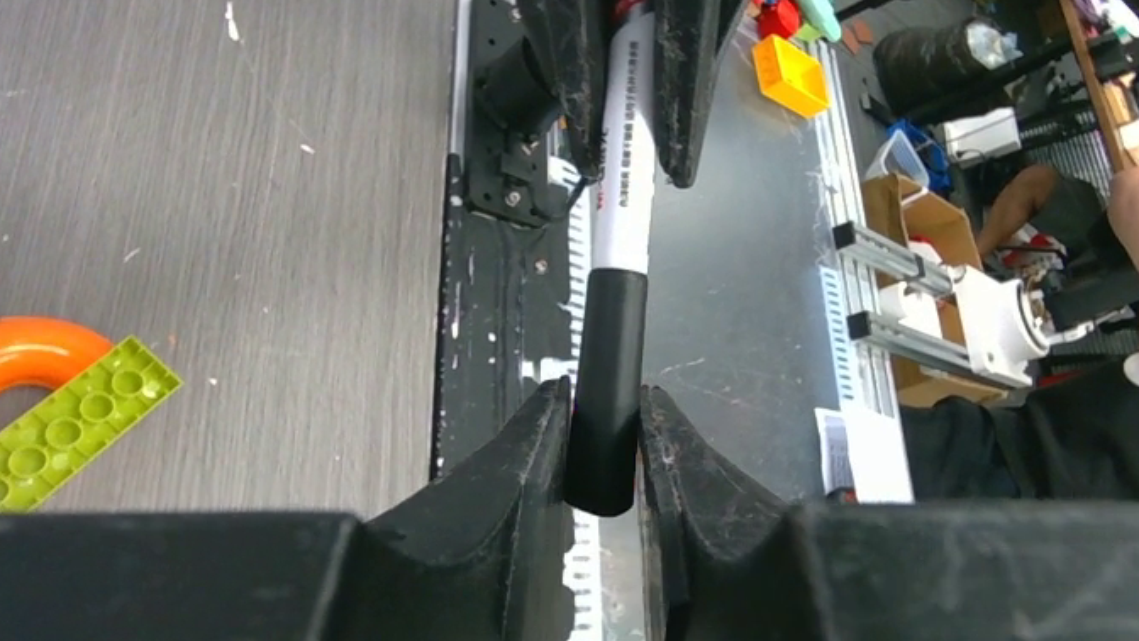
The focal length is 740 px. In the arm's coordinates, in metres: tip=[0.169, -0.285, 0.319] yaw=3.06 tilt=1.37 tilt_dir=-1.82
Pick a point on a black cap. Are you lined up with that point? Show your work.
Black cap: at (605, 387)
Going straight down, the gripper lands at: (222, 544)
Error right in the image ≈ -0.013 m (measured parallel to the ground, though from here the point appears right of the landing spot)
Error up in the image ≈ -0.006 m (measured parallel to the ground, though from here the point appears above the landing spot)
Image right, in the arm's axes = (cos(yaw), sin(yaw)) = (cos(3.06), sin(3.06)) = (-0.997, 0.082)
Image up, in the arm's axes = (-sin(yaw), cos(yaw)) = (-0.082, -0.997)
Move = error right × image right + error up × image up = -0.013 × (-0.997, 0.082) + (-0.006) × (-0.082, -0.997) = (0.013, 0.005) m
Target = tip + move = (0.169, -0.285) + (0.013, 0.005) = (0.182, -0.280) m
Length of the move = √(0.013² + 0.005²) = 0.014 m
Lined up (within 0.02 m)? 0.014 < 0.02, so yes
